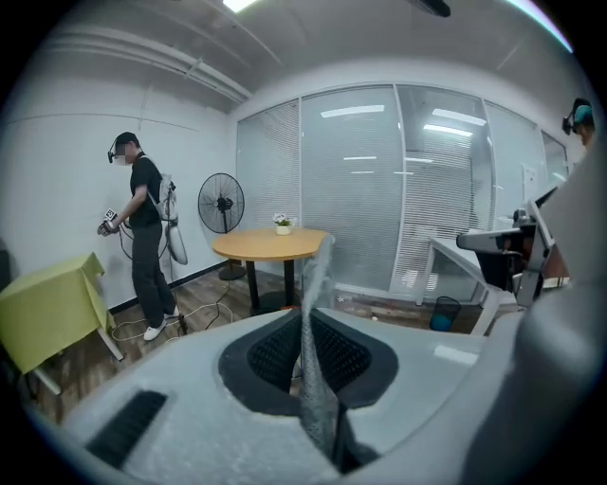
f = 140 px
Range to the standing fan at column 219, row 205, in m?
About 1.684 m.

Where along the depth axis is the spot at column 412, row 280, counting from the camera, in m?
1.294 m.

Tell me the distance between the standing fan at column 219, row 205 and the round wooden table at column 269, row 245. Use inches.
approx 50.3 in

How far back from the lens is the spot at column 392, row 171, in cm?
Somewhere near 118.8 cm.

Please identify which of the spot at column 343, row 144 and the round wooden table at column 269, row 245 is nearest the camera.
The closer one is the round wooden table at column 269, row 245.

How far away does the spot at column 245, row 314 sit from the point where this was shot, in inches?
About 48.1 in from the camera.

